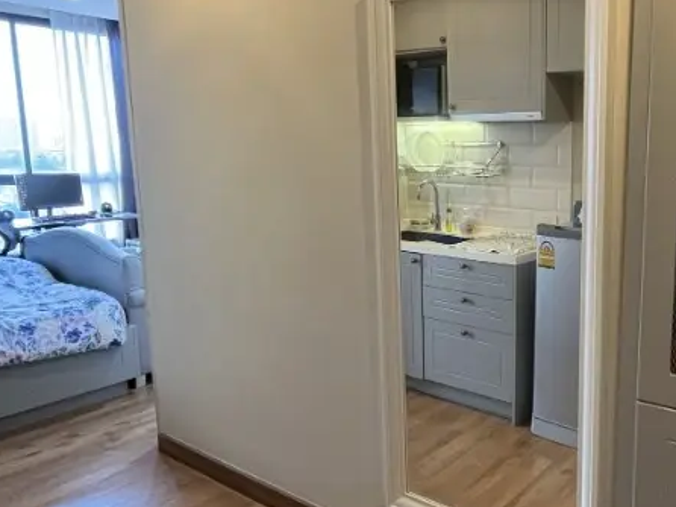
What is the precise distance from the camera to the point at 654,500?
134cm

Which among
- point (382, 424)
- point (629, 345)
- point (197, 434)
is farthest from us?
point (197, 434)

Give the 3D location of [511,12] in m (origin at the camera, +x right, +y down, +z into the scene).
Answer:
(0.88, -1.21, 3.01)

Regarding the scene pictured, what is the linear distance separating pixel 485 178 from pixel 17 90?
478cm

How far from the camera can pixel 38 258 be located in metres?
5.01

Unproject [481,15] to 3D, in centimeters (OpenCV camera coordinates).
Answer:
(75, -124, 315)

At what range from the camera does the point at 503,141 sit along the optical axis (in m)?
3.50

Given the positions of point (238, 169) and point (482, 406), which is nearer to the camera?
point (238, 169)

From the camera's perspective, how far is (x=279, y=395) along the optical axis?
264cm

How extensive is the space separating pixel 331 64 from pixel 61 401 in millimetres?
2746

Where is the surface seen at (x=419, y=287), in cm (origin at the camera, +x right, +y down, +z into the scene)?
(49, 19, 358)

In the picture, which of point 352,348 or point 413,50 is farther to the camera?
point 413,50

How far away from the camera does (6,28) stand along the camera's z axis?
6.52 meters

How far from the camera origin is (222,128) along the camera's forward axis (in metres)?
2.66

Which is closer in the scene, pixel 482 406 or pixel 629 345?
pixel 629 345

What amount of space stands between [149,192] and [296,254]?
3.38 feet

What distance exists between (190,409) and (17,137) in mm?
4431

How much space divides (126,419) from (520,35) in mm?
2992

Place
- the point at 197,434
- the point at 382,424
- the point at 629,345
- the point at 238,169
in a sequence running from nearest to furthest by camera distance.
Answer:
the point at 629,345, the point at 382,424, the point at 238,169, the point at 197,434

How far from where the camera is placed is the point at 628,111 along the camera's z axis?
130 centimetres

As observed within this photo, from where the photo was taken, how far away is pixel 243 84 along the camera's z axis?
98.8 inches

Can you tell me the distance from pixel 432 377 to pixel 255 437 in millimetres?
1169

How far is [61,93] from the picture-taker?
684 cm
